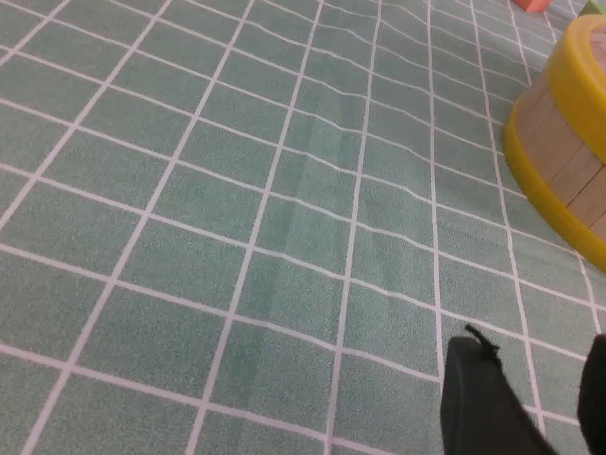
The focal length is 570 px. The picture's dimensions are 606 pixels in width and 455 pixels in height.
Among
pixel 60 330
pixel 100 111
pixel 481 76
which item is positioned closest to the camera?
pixel 60 330

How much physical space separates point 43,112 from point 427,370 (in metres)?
0.217

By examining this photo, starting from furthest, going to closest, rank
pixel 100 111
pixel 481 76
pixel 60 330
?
1. pixel 481 76
2. pixel 100 111
3. pixel 60 330

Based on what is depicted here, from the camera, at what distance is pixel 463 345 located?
0.109 meters

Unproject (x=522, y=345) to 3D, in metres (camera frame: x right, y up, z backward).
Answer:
(0.110, -0.059, -0.284)

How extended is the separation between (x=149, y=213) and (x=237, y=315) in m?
0.064

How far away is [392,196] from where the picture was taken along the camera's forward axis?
32.9 centimetres

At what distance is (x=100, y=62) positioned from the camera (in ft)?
1.042

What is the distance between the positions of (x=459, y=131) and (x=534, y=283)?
0.432 feet

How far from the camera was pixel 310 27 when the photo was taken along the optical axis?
0.429 metres

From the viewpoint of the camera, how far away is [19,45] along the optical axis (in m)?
0.304

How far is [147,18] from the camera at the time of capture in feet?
1.186

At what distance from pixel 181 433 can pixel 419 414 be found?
0.099 m

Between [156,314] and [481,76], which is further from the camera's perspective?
[481,76]

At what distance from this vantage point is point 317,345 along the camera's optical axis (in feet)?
0.796

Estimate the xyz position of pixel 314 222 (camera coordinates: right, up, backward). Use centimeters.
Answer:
(0.6, 0.2, -29.2)

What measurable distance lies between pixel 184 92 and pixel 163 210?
0.301 ft

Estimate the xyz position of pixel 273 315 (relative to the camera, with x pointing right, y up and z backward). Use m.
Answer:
(-0.013, -0.038, -0.246)

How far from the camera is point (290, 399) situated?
222 mm

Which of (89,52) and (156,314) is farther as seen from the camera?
(89,52)

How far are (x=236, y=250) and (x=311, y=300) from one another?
4.1 centimetres

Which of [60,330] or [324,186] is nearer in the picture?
[60,330]

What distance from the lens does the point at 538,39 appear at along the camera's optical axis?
1.910 ft
